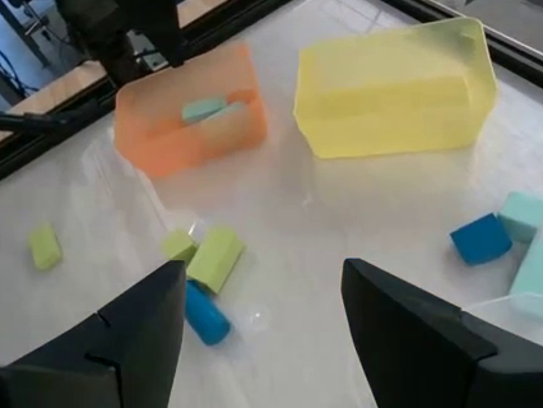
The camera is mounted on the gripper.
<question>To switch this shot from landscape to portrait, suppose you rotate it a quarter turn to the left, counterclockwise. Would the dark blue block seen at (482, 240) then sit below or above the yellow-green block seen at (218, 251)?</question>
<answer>above</answer>
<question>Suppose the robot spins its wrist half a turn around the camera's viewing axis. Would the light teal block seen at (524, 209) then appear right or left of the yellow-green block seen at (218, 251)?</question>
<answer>left</answer>
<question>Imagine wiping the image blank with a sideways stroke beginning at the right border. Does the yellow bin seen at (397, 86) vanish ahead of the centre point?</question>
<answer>yes</answer>
